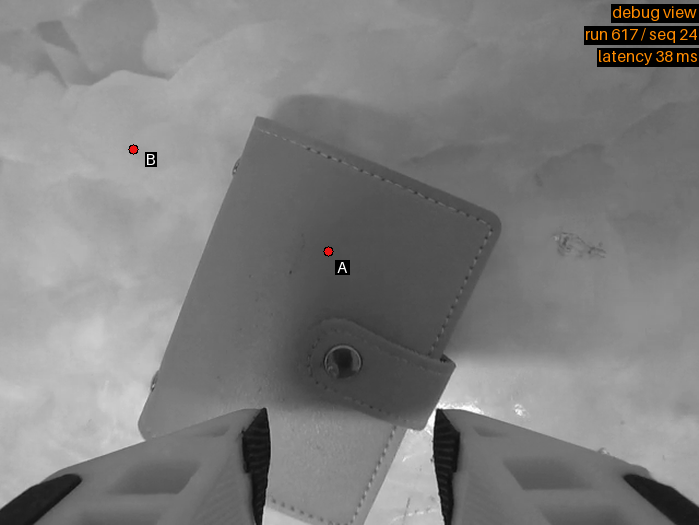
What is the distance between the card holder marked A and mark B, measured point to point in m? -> 0.076
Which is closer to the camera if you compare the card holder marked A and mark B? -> card holder marked A
